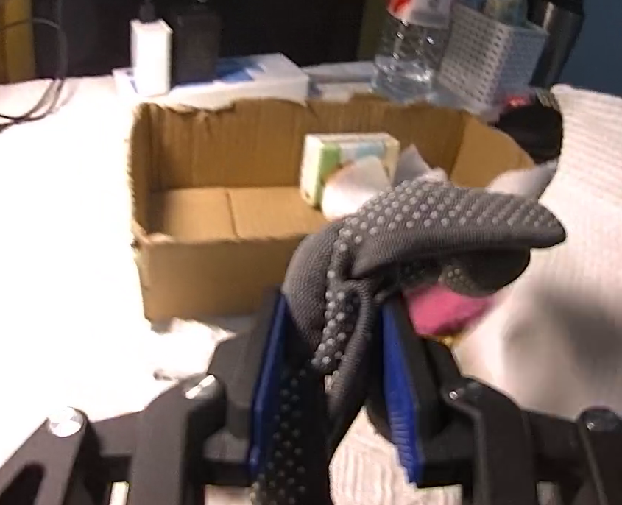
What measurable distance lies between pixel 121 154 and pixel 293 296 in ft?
0.871

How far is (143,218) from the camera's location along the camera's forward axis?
243 millimetres

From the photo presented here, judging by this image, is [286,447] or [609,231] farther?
[609,231]

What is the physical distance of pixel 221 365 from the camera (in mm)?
97

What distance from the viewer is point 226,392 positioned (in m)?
0.083

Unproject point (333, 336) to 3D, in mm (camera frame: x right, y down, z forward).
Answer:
(5, 21, 111)

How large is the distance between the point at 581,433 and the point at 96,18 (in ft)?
2.705

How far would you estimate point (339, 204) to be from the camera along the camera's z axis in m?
0.296

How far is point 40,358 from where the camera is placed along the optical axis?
195 millimetres

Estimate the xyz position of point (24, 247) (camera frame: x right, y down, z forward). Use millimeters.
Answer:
(-178, 3, 240)

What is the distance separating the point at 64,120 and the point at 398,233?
13.75 inches

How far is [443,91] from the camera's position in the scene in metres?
0.522

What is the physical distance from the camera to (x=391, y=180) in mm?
320

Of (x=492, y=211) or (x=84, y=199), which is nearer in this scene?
(x=492, y=211)

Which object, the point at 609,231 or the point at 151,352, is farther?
the point at 151,352

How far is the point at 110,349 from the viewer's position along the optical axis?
0.211 m

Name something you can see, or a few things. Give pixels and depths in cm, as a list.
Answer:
- open cardboard box (215, 254): 19.1 cm
- grey dotted glove (406, 232): 11.2 cm
- small carton (347, 158): 29.3 cm

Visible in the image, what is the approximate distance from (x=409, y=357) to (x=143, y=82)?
0.340m
